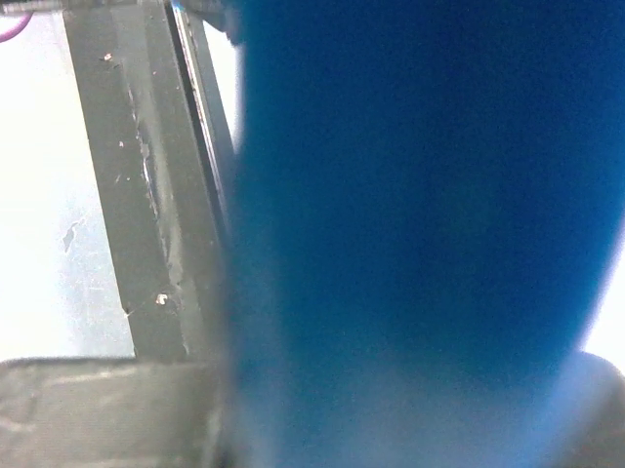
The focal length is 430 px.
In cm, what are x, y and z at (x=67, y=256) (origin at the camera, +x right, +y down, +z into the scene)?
(-25.8, 2.4, 44.9)

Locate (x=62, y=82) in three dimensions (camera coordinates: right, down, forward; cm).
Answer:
(-26.6, -16.2, 45.4)

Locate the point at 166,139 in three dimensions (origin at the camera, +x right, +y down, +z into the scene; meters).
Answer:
(-0.130, -0.084, 0.378)

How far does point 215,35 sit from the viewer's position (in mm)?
355

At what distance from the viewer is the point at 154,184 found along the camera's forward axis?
38.5 cm

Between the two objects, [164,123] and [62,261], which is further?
[62,261]

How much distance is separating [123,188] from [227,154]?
0.413ft

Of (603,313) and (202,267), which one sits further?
(202,267)

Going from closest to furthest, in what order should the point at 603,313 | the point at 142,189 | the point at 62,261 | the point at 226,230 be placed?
1. the point at 603,313
2. the point at 226,230
3. the point at 142,189
4. the point at 62,261

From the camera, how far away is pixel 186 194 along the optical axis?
367mm

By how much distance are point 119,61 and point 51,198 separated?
17.0 cm

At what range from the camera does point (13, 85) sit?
1.646ft

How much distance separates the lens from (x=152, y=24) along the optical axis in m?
0.387

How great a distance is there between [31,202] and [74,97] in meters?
0.134

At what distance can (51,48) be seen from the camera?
464mm

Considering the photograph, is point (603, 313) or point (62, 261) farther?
point (62, 261)

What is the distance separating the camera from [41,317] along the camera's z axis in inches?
18.62

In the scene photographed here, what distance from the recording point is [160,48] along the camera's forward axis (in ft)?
1.257

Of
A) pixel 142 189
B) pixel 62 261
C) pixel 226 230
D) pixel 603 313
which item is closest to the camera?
pixel 603 313

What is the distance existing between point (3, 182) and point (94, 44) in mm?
217

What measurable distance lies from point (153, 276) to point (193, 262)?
50 millimetres

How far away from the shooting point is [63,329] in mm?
453

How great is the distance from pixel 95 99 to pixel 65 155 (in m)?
0.071
